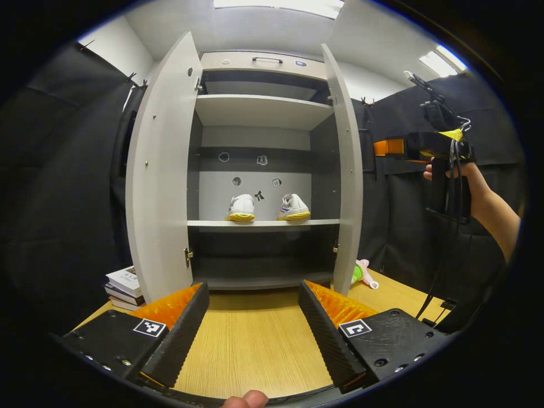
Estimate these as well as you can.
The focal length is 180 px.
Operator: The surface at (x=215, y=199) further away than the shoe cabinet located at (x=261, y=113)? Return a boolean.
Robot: True
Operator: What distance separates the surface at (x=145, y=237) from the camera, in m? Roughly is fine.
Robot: 0.23 meters
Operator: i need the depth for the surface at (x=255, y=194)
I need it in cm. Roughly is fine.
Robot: 75 centimeters
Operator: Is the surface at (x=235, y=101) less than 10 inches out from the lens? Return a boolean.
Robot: False
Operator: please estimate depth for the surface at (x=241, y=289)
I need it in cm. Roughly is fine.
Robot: 43 centimeters
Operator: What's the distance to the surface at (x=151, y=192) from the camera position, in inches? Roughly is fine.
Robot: 10 inches
